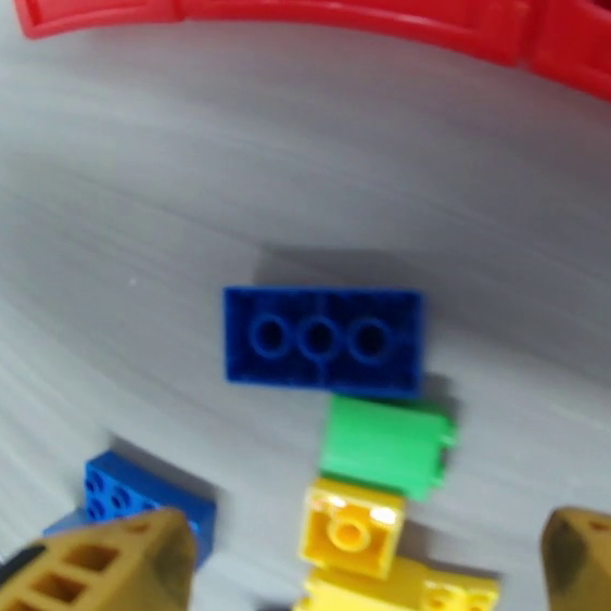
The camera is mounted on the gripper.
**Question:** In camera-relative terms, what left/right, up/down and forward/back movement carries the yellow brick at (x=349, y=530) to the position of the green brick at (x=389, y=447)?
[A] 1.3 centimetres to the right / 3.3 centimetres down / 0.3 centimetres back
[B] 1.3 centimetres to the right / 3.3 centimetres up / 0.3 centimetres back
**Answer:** [B] 1.3 centimetres to the right / 3.3 centimetres up / 0.3 centimetres back

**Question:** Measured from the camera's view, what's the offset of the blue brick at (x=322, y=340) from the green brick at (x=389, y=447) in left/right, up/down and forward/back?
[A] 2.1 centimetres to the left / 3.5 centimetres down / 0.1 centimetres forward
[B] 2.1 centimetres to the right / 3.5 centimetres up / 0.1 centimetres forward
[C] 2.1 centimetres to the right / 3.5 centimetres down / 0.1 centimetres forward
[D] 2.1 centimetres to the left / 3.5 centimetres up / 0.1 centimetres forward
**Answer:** [D] 2.1 centimetres to the left / 3.5 centimetres up / 0.1 centimetres forward

